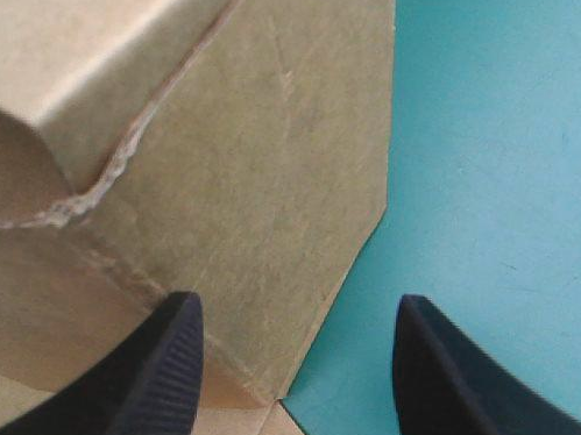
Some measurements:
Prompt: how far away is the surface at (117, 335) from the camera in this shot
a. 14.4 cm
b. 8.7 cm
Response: a

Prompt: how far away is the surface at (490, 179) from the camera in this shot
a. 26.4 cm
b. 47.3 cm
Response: a

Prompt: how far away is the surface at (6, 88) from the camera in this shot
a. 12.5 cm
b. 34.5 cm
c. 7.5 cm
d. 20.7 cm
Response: c

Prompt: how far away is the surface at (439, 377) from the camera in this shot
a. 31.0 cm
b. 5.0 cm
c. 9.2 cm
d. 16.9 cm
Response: c

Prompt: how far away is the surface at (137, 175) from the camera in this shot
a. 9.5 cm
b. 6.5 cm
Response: a

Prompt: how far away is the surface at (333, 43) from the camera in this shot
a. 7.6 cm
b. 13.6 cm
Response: b

